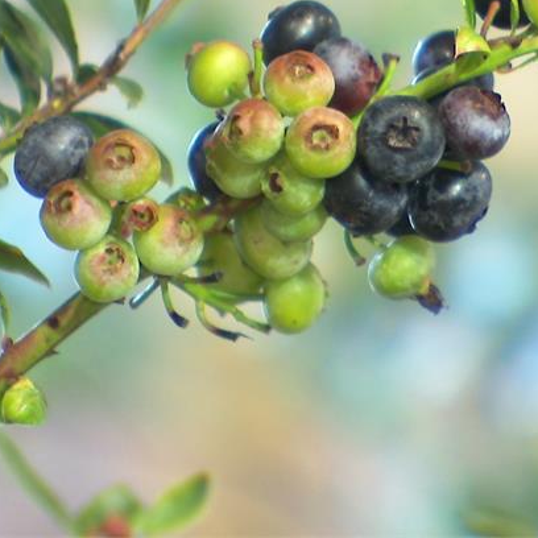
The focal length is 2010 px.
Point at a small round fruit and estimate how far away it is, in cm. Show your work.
Pixel: (400, 139)
Edge pixels: (367, 169), (434, 107)
Apparent size = √((434 − 367)² + (169 − 107)²) = 91 px
True size ≈ 1.2 cm
Depth = focal length × true size / apparent size = 2010 × 1.2 / 91 = 26.5 cm
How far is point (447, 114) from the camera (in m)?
0.26
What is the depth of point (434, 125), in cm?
25.5
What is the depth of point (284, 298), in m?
0.27
